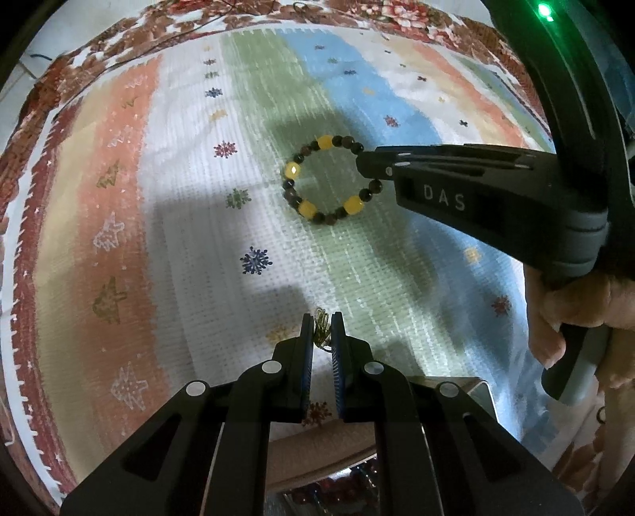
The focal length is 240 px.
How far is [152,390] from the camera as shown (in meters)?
0.126

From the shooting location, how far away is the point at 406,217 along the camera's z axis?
20.9 centimetres

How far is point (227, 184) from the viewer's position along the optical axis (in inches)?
7.59

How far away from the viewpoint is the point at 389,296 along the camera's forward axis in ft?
0.599

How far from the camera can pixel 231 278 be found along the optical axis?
0.168 metres

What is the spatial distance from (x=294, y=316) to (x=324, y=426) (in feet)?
0.275

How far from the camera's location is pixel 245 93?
0.771 feet

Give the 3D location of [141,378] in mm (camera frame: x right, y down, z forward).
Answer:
(-132, 86, 127)

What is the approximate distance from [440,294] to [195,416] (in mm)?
195

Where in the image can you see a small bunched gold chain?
[322,327]

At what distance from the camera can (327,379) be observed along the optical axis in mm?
156

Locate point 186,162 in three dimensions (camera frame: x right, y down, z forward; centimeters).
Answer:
(-12.8, -9.4, 19.2)

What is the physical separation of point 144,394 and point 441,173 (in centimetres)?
21.7

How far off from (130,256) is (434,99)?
1.449ft

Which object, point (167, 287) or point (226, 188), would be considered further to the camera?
point (226, 188)

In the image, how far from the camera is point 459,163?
0.254 ft

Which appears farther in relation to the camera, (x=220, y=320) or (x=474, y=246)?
(x=474, y=246)

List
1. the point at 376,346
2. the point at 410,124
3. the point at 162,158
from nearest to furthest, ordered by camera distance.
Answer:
the point at 376,346
the point at 162,158
the point at 410,124
